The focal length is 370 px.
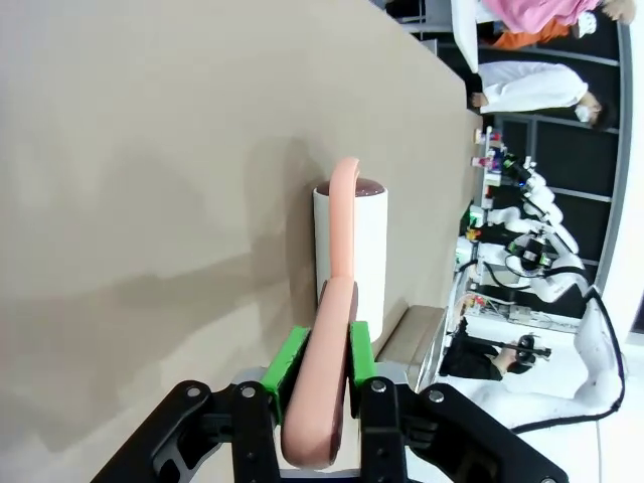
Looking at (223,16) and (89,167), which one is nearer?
(89,167)

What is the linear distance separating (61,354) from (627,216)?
16.223ft

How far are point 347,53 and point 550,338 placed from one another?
491.0 centimetres

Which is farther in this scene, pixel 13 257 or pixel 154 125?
pixel 154 125

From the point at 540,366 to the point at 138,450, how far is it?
4.488m

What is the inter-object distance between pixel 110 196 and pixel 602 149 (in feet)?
16.560

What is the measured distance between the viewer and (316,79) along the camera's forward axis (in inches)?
8.13

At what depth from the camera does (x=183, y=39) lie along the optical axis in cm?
11.8

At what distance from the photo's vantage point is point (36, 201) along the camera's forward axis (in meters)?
0.083

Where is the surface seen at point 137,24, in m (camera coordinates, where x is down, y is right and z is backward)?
(-0.077, -0.064, -0.099)

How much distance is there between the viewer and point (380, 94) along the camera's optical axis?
0.986 feet

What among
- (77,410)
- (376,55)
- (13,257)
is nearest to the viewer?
(13,257)

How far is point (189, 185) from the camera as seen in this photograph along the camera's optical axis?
0.451 feet

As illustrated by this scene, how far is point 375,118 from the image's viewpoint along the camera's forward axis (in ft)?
0.979

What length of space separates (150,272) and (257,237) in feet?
0.216

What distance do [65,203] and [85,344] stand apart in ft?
0.156

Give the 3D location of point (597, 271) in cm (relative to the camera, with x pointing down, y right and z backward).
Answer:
(32.1, 368.4, -390.5)

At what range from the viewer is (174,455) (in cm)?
8.3

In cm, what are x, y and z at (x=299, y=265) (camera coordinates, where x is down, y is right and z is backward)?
(1.1, -1.3, -22.4)

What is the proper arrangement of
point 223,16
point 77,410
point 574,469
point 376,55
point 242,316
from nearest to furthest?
point 77,410 → point 223,16 → point 242,316 → point 376,55 → point 574,469

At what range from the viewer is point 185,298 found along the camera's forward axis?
0.144m

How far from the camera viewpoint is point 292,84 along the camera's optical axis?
187 mm

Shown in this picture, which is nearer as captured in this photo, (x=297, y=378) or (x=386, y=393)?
(x=386, y=393)
